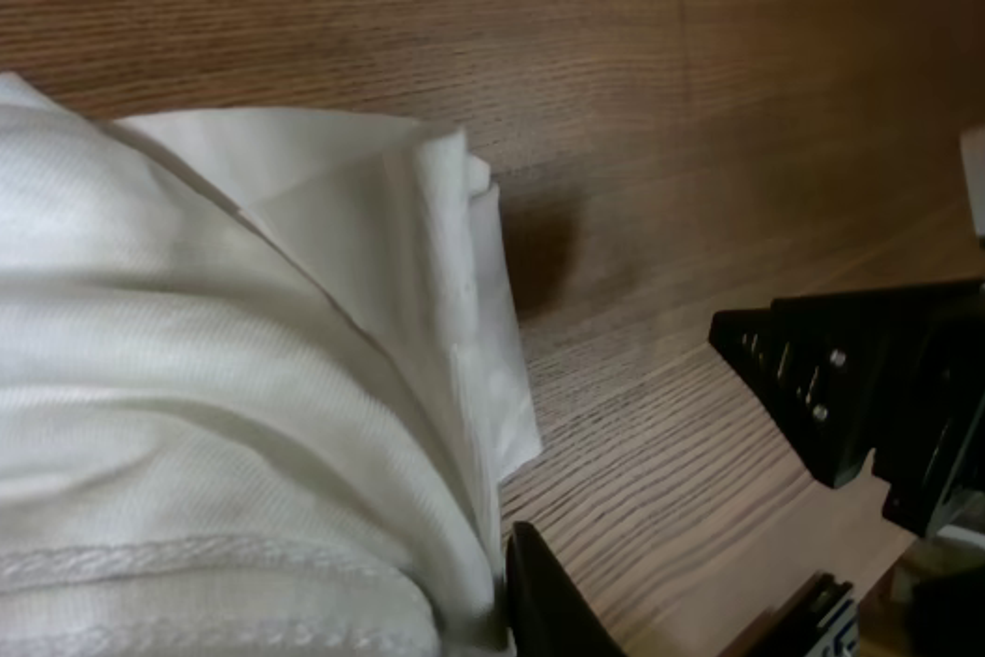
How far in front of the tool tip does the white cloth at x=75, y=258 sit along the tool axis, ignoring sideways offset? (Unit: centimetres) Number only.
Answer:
9
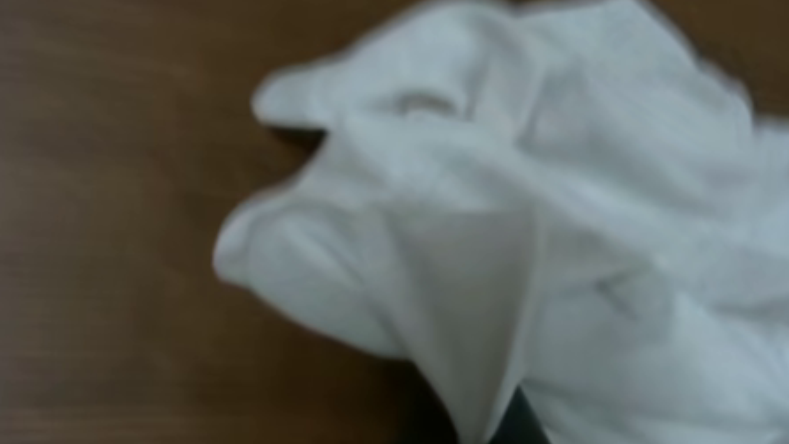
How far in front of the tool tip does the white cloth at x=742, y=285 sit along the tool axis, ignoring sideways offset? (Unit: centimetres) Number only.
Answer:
10
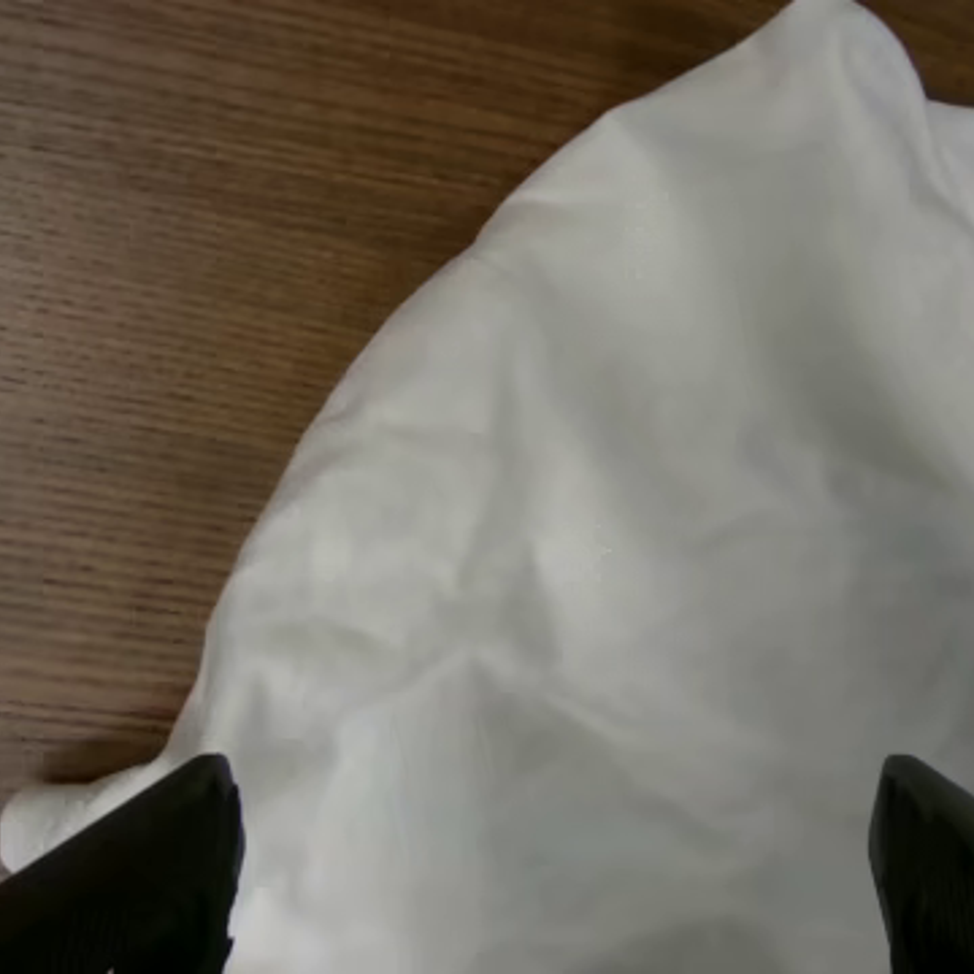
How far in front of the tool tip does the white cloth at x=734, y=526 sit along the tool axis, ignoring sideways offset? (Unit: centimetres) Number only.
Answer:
10
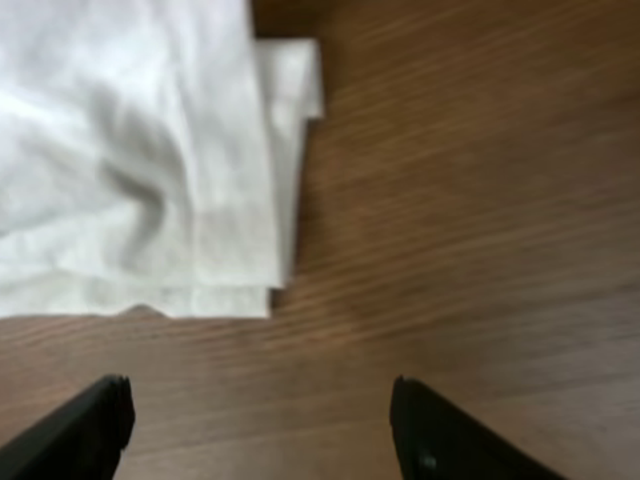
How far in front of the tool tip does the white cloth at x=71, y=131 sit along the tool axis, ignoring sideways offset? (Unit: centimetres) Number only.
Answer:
8
